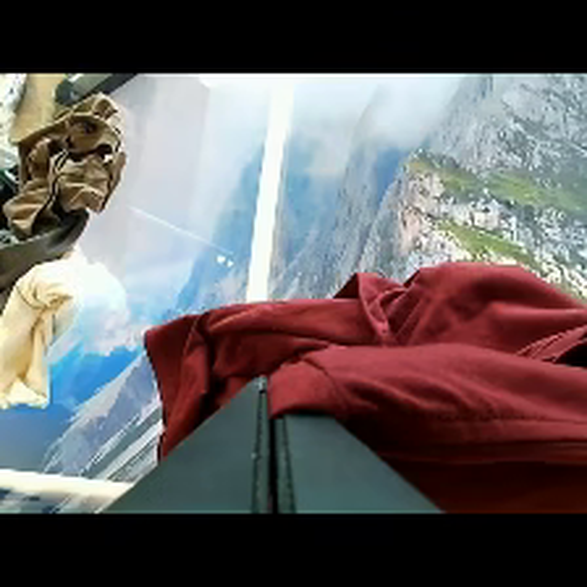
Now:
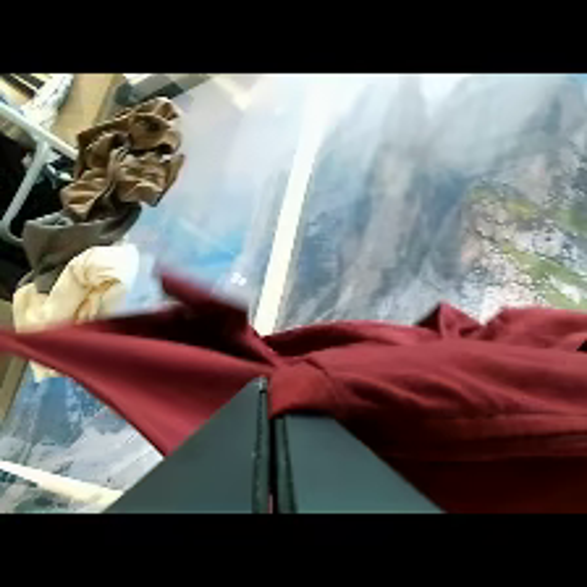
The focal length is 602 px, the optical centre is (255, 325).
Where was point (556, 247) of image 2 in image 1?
[495, 219]
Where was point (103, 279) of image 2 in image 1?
[52, 297]
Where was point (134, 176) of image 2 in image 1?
[76, 183]
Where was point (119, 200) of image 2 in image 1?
[63, 210]
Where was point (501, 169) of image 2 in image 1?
[436, 138]
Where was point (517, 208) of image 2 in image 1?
[454, 179]
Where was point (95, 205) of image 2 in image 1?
[38, 219]
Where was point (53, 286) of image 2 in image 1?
[4, 310]
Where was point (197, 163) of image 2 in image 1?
[138, 161]
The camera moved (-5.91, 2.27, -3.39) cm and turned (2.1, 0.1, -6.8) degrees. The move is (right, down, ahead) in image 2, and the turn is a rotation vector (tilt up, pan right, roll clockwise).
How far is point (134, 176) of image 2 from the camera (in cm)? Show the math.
Match in image 1: (76, 183)
Lens distortion: small
Without the rotation = (76, 183) rotated by (-2.1, -0.1, 6.8) degrees = (93, 186)
Shift in x = 93 - 134 = -41 px
Pixels from centre = 93 - 255 = -162 px
Depth = (focal length * move right - pixels from centre * move ahead) / shift = (602 * (-5.91) - (-162) * (-3.39)) / (-41) = (-3557.82 - 549.18) / (-41) = -4107 / (-41) = 100.2 cm
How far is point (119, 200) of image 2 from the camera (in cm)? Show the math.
Match in image 1: (63, 210)
Lens distortion: small
Without the rotation = (63, 210) rotated by (-2.1, -0.1, 6.8) degrees = (77, 211)
Shift in x = 77 - 119 = -42 px
Pixels from centre = 77 - 255 = -178 px
Depth = (focal length * move right - pixels from centre * move ahead) / shift = (602 * (-5.91) - (-178) * (-3.39)) / (-42) = (-3557.82 - 603.42) / (-42) = -4161.24 / (-42) = 99.1 cm
